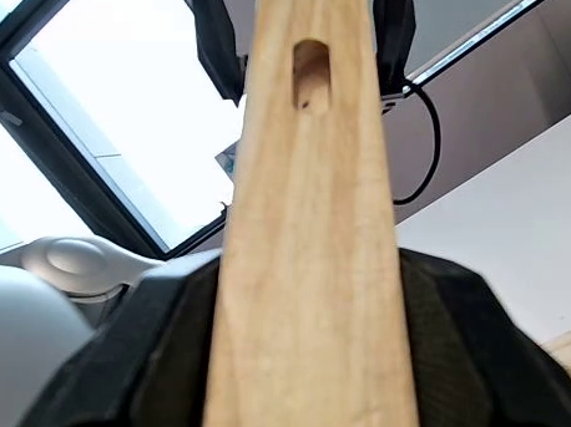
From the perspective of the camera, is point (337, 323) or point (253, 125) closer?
point (337, 323)

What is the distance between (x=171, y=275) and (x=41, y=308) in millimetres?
134

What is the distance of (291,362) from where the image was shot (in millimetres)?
70

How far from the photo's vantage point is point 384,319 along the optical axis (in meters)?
0.073

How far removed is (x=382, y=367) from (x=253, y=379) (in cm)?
2.4

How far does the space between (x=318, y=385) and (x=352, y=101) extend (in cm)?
6.9

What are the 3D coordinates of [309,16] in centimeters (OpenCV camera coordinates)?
(0.7, -5.4, 11.1)

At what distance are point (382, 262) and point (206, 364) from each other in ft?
0.135

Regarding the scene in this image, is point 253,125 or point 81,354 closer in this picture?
point 81,354

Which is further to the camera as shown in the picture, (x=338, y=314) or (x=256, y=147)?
(x=256, y=147)

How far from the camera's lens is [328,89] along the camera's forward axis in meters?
0.104

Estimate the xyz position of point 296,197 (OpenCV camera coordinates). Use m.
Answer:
(0.003, -0.004, 0.089)

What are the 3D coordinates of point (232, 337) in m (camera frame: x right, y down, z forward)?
(-0.010, 0.024, 0.072)

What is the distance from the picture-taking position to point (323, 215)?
8.6 centimetres

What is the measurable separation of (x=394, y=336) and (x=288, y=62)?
75 millimetres

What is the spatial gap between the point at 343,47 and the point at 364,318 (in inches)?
2.88

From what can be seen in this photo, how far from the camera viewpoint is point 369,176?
0.090 metres

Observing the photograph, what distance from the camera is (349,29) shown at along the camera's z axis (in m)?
0.109

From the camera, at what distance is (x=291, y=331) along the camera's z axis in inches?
2.88

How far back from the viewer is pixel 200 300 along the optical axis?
72 mm

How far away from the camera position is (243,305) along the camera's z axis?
7.6 cm
